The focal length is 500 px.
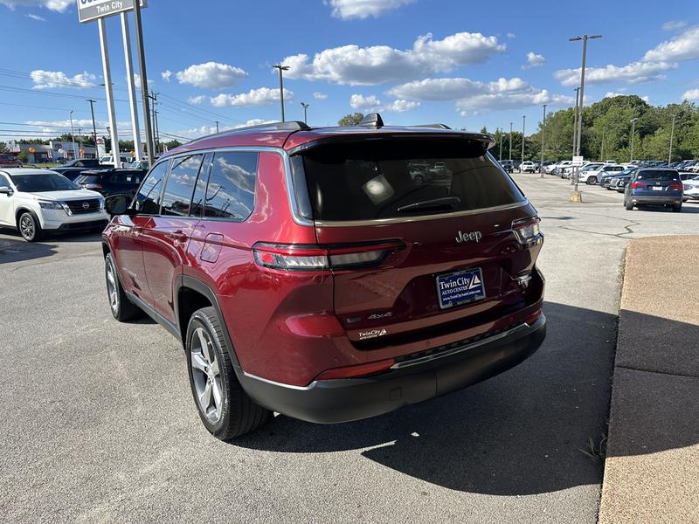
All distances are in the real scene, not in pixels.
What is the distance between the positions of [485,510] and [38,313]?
5608 millimetres

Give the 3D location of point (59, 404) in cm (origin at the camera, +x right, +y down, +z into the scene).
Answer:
(-212, 105, 363)

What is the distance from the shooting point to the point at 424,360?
2568 mm

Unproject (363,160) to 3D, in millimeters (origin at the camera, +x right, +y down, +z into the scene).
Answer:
(75, -532, 2598)

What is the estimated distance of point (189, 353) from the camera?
11.0 feet

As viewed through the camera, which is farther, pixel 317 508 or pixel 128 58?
pixel 128 58

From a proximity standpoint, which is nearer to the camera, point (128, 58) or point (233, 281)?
point (233, 281)

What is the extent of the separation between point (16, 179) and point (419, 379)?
1362 centimetres

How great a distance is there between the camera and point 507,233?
9.45ft

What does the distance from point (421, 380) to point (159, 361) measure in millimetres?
2814

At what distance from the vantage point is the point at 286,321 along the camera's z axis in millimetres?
2385

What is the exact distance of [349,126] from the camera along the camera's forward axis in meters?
3.14

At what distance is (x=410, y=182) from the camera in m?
2.67

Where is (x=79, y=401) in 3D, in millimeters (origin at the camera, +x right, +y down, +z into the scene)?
(-2009, 1035, 3691)

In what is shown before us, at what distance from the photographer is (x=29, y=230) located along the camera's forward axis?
11.9 m

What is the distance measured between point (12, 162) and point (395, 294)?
7187 centimetres

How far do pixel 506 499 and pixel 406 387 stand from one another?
2.61 feet

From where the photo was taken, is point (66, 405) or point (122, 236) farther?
point (122, 236)

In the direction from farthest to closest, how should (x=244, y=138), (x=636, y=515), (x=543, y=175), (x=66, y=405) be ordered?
(x=543, y=175) → (x=66, y=405) → (x=244, y=138) → (x=636, y=515)

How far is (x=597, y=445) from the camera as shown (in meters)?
3.04

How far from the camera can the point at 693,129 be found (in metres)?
72.4

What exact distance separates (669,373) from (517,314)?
5.41 ft

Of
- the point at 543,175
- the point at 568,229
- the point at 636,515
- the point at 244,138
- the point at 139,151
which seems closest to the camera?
the point at 636,515
